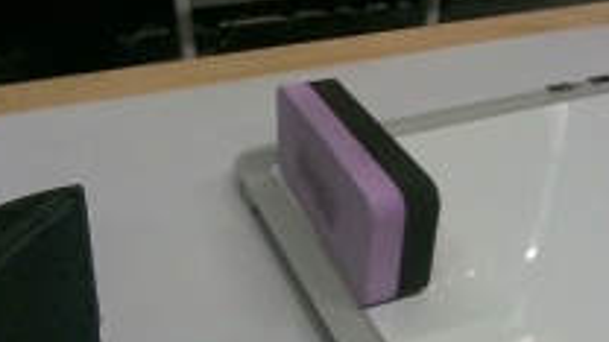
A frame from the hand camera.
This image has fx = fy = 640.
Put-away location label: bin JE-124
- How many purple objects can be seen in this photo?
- One
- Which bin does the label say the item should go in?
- JE-124
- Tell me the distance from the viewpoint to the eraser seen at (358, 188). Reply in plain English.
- Somewhere near 229 millimeters.
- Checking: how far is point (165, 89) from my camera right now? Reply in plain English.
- I'd say 479 millimeters.
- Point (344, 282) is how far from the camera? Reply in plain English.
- About 255 millimeters from the camera.
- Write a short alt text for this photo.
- Purple and black eraser on a whiteboard's edge
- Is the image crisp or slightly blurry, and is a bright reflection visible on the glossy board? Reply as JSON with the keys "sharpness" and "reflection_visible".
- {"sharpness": "slightly blurry", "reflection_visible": true}
